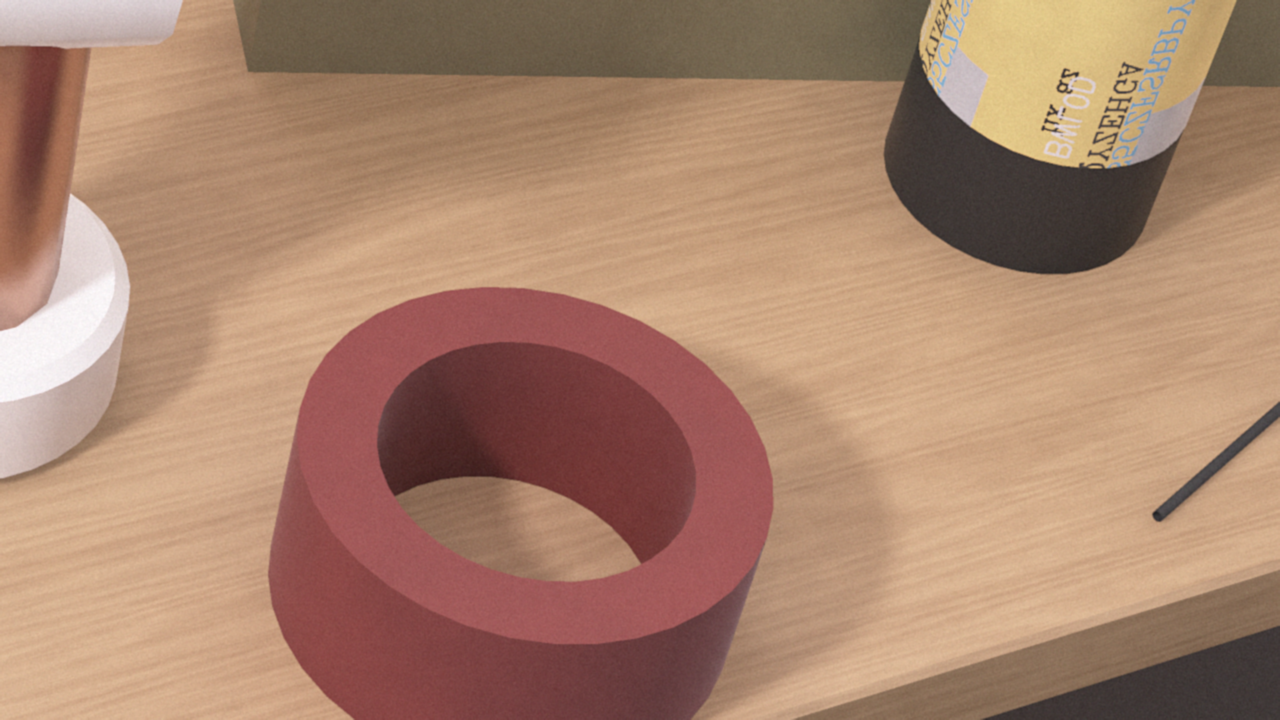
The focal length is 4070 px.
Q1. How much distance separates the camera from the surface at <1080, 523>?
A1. 104.2 centimeters

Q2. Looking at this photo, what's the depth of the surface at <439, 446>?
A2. 99.6 centimeters

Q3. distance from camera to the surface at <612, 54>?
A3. 112.1 centimeters

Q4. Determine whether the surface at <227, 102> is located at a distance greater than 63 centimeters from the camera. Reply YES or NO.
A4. YES

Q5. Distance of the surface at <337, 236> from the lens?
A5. 106.0 centimeters

